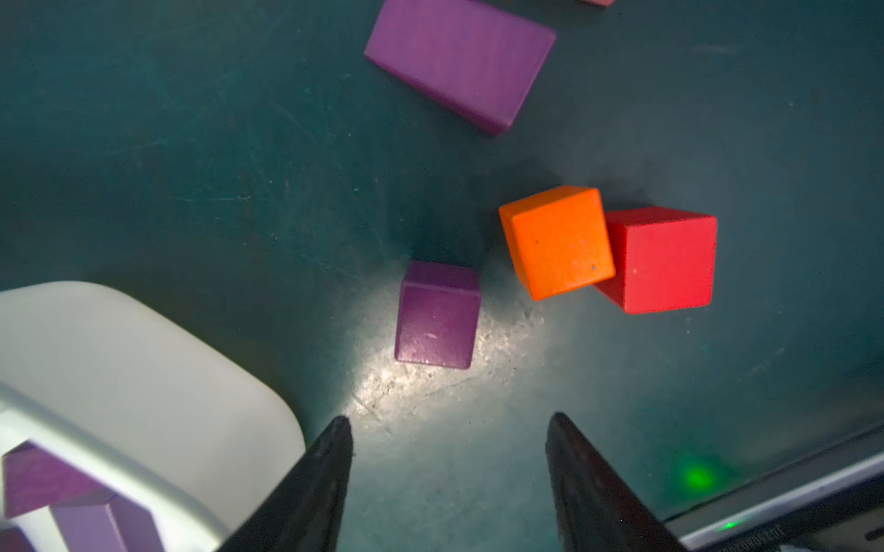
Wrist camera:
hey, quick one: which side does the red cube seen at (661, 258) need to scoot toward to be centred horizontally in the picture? left
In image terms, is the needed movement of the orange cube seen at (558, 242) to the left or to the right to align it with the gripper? left
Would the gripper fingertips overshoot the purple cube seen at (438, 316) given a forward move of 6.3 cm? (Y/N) Y
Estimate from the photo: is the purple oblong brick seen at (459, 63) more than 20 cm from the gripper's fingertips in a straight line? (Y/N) N
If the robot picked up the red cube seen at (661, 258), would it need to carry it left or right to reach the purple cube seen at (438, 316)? left
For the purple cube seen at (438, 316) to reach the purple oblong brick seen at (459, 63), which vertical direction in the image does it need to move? up
